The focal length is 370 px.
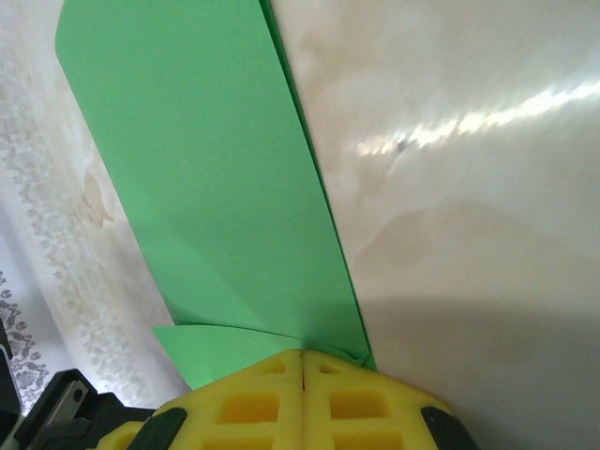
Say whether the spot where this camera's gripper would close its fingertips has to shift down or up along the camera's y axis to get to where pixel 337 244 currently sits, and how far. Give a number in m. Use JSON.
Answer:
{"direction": "up", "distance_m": 0.032}

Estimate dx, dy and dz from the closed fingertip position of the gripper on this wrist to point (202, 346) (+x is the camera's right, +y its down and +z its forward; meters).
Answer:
(-0.037, 0.009, 0.045)

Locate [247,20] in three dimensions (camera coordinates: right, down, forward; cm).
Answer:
(-1.0, -3.9, 6.8)

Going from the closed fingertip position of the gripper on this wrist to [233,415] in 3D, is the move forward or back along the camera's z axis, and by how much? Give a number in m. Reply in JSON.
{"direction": "back", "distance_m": 0.023}

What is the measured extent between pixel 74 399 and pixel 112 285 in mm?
65

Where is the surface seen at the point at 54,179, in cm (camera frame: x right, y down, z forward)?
(-15.8, -3.2, 23.5)

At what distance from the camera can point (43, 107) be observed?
0.638 ft

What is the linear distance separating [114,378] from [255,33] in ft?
1.230

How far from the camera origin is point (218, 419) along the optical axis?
2.48 inches

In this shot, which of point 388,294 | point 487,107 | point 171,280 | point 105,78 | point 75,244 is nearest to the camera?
point 487,107

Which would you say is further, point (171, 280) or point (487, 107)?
point (171, 280)

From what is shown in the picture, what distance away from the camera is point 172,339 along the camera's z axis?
0.162 metres

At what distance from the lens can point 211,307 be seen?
0.125m

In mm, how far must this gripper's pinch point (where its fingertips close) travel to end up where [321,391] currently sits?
25

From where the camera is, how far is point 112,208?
0.548 feet

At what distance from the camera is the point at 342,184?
6.6 cm

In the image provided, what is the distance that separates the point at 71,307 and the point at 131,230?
31.2 cm

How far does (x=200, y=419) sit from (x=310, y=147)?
51 millimetres

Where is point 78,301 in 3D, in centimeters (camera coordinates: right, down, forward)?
(-21.0, 6.9, 34.7)

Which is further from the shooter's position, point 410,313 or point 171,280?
point 171,280

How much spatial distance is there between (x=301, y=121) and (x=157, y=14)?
0.052m

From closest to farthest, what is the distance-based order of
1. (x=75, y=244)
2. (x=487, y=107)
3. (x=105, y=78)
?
1. (x=487, y=107)
2. (x=105, y=78)
3. (x=75, y=244)

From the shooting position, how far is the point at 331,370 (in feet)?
0.261

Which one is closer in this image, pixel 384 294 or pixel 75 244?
pixel 384 294

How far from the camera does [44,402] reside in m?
0.167

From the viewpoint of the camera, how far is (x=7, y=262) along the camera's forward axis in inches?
23.87

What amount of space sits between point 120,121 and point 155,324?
4.00 inches
